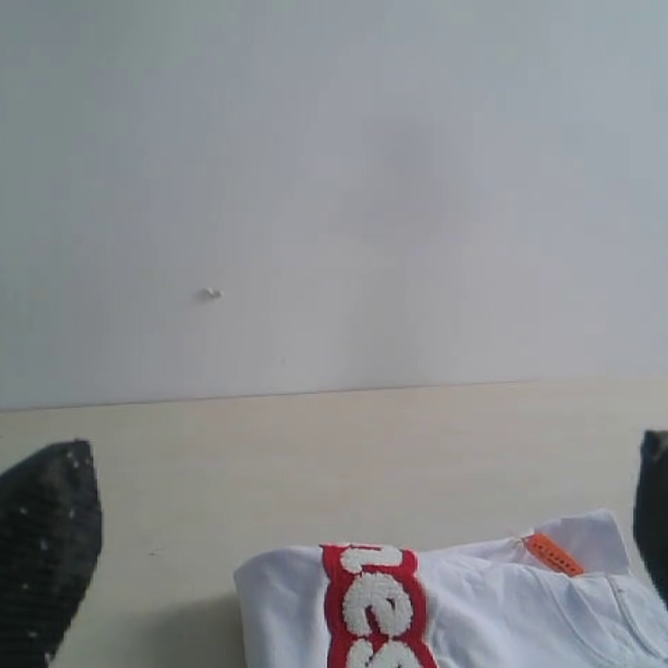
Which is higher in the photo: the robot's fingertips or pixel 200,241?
pixel 200,241
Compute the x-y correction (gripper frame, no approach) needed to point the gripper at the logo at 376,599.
0.9 centimetres to the right and 25.9 centimetres down
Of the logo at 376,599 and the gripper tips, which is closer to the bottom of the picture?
the logo at 376,599
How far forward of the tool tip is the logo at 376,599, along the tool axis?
24.5 centimetres
